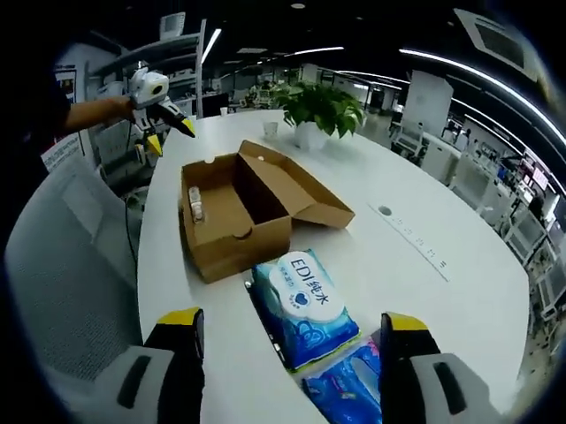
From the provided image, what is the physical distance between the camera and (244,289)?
27.7 centimetres

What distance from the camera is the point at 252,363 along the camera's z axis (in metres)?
0.19

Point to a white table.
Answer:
(460, 221)

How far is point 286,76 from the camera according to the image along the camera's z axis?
494.6 centimetres

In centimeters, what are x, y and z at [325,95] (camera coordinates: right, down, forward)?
(11.9, -48.2, 55.7)

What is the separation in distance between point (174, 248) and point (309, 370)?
320 mm

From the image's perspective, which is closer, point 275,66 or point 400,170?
point 400,170

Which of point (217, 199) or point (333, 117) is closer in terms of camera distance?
point (217, 199)

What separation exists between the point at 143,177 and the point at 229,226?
2.30 m

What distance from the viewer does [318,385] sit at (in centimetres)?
15.0

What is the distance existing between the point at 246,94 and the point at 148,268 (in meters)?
6.66

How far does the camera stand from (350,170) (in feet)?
2.06

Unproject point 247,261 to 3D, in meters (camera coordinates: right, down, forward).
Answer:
(-0.072, 0.055, 0.287)

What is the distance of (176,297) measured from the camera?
0.810 feet

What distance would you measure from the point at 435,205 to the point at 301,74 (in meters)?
6.84

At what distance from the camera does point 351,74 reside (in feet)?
14.92

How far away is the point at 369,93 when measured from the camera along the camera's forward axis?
468.4 centimetres

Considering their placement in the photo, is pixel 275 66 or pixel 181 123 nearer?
pixel 181 123
